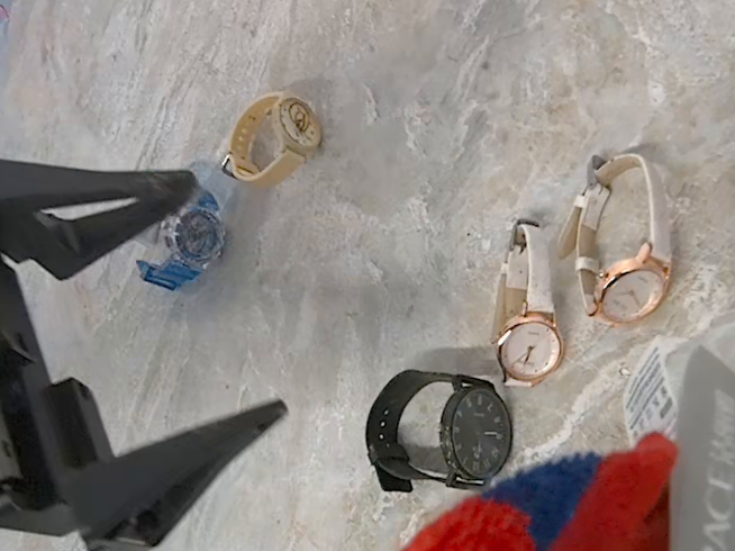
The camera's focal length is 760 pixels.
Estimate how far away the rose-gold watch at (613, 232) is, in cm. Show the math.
Real size ≈ 7.2 cm
Endpoints: (611, 157), (617, 323)
Size in pixels = sqrt((617 - 611)^2 + (323 - 157)^2) = 166 px
Depth = focal length * real size / size in pixels = 760 * 7.2 / 166 = 33.0 cm
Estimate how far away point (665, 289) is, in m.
0.312
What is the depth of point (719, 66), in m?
0.313
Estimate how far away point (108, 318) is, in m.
0.580
